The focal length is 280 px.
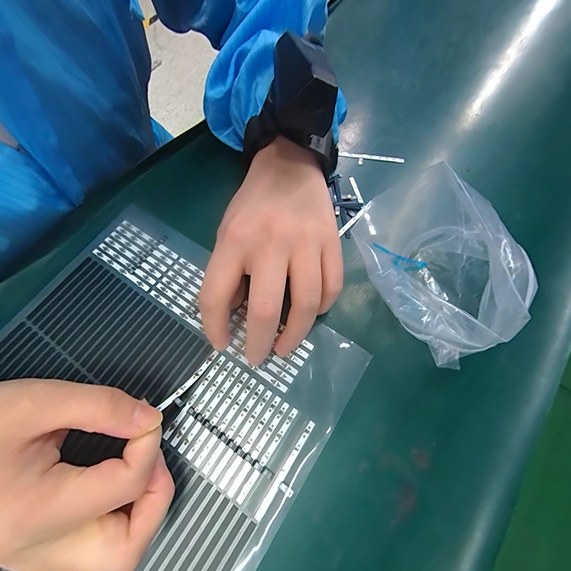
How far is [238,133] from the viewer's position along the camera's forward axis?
0.789ft

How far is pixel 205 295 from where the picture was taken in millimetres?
161

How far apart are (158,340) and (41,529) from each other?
0.104 m

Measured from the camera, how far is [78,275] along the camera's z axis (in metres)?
0.219

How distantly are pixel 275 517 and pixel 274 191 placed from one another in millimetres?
196

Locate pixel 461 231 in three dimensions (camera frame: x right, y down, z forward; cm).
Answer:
(12.2, -3.7, 19.1)

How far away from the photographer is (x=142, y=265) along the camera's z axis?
0.713ft

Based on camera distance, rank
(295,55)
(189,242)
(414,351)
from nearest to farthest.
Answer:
(295,55) → (414,351) → (189,242)

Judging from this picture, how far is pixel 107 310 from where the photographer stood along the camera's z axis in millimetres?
208

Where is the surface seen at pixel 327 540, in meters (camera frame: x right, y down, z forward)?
(0.023, 0.143, 0.155)

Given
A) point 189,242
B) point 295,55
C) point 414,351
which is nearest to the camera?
point 295,55

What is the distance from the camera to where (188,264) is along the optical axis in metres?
0.217

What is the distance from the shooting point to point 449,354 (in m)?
0.179

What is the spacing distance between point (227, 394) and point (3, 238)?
182 millimetres

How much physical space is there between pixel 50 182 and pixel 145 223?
0.064 metres

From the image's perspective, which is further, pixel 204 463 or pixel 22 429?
pixel 204 463

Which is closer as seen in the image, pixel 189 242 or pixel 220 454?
pixel 220 454

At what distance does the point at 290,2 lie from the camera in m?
0.198

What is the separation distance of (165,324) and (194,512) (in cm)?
11.7

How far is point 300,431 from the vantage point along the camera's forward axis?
0.174 m

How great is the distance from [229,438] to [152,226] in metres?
0.171

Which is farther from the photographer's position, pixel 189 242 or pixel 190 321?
pixel 189 242

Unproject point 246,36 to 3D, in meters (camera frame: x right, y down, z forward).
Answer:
(-0.029, -0.186, 0.207)
